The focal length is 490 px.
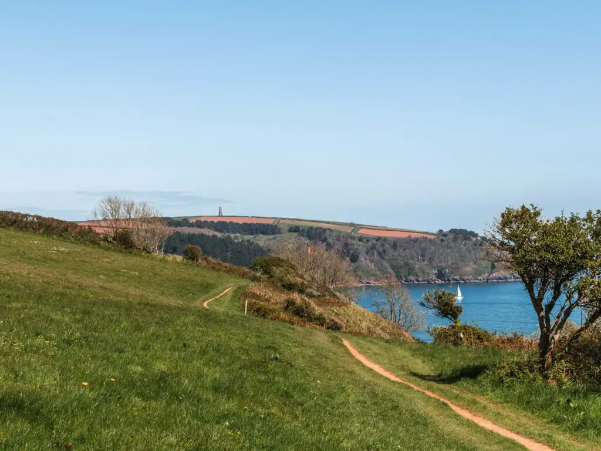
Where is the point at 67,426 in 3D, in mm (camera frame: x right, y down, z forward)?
(-3755, 3244, 7918)

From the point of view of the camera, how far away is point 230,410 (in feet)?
36.4

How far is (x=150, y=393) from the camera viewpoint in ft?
36.9

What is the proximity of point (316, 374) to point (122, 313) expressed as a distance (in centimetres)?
975

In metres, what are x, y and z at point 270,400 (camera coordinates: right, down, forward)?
(-0.80, 4.73, 13.28)

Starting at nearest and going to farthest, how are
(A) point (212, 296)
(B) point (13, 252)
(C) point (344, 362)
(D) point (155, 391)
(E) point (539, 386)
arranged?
(D) point (155, 391) → (E) point (539, 386) → (C) point (344, 362) → (B) point (13, 252) → (A) point (212, 296)

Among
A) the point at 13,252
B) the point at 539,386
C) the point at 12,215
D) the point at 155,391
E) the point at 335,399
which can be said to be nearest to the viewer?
the point at 155,391

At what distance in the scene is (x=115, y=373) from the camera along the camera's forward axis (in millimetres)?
12109

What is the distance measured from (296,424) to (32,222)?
63.7 metres

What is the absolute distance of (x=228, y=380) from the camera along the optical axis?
14008 mm

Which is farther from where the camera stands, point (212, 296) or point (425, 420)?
point (212, 296)

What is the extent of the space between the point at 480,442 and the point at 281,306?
129 feet

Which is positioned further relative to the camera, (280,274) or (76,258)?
(280,274)

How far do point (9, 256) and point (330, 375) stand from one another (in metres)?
35.6

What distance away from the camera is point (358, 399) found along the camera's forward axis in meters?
16.6

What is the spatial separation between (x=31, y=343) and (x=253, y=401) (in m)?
6.34

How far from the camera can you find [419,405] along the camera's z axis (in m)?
19.7

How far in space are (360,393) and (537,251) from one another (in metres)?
10.6

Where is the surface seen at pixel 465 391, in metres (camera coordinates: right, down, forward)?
(8.06, 8.08, 23.92)

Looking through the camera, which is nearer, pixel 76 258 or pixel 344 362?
pixel 344 362

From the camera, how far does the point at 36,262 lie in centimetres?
4378

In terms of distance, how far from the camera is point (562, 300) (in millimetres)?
25109

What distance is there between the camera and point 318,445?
10000 mm
